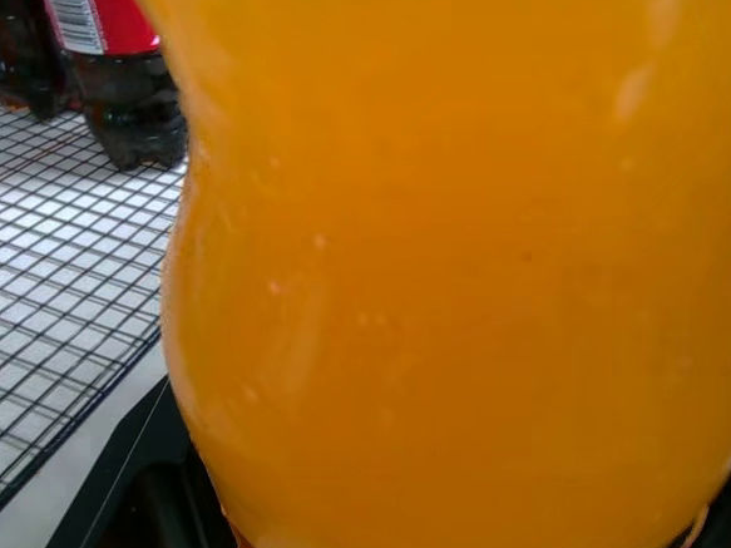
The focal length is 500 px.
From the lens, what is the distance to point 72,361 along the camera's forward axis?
0.638 feet

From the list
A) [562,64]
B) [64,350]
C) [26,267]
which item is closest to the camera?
[562,64]

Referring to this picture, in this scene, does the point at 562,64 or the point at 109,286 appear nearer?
the point at 562,64

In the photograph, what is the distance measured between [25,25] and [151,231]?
0.154 m

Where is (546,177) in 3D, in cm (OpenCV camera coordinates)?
(1.7, -0.9, 4.7)

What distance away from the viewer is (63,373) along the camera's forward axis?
7.49 inches

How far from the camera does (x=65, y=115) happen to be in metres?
0.348

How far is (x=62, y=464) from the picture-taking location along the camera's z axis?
0.533 ft

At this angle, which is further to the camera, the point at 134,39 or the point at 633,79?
the point at 134,39

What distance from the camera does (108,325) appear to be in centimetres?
20.9

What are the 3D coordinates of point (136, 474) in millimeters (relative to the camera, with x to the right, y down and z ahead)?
(-28, 25, 61)

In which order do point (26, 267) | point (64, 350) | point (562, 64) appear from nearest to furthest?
point (562, 64) → point (64, 350) → point (26, 267)

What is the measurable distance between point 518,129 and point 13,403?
0.675 feet

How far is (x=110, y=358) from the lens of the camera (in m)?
0.196

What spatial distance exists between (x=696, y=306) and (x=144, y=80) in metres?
0.273

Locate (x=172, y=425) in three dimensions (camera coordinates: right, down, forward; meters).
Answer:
(-0.026, 0.021, 0.067)

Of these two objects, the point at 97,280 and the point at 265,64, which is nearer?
the point at 265,64

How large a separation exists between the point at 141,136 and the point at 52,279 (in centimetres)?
9.3

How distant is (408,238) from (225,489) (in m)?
0.040

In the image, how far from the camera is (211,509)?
66mm

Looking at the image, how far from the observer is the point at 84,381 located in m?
0.187

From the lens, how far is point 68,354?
0.198m

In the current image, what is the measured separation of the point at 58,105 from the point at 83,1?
13.7 centimetres
